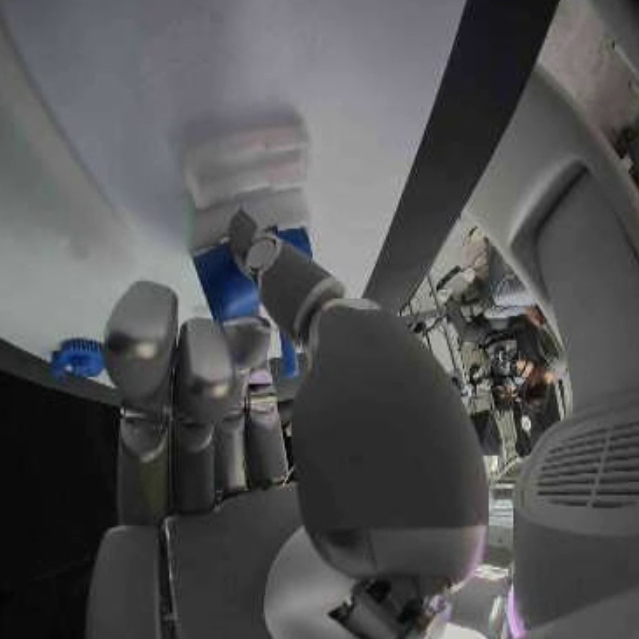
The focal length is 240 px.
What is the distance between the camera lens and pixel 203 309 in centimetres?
18.8

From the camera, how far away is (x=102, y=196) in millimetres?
82

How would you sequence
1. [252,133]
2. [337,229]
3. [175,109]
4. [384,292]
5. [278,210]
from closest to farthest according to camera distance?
1. [175,109]
2. [252,133]
3. [278,210]
4. [337,229]
5. [384,292]

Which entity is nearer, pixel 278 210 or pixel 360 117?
pixel 360 117

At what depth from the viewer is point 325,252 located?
0.176 m

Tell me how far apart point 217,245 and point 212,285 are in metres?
0.019

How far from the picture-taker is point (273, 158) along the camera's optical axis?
0.325ft

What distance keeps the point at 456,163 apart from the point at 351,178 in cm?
7.5

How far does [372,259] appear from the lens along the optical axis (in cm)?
20.0

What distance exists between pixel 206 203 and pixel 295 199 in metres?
0.048

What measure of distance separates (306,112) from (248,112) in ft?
0.083

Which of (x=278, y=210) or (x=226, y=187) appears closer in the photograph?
(x=226, y=187)

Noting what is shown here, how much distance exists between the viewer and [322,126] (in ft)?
0.327

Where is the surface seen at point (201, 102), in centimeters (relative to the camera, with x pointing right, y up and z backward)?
(-4.5, 7.4, -7.4)

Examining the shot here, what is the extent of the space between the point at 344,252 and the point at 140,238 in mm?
143

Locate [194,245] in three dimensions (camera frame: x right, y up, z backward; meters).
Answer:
(-0.068, 0.035, -0.117)

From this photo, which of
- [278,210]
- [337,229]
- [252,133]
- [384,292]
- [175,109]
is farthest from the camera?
[384,292]

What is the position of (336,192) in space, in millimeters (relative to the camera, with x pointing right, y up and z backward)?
(11, 60, -134)

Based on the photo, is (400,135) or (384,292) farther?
(384,292)

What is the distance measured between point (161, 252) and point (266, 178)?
3.16 inches

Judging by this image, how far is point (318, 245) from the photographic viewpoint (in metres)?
0.168

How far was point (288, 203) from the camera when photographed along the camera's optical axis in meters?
0.123

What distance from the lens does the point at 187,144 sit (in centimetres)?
8.5
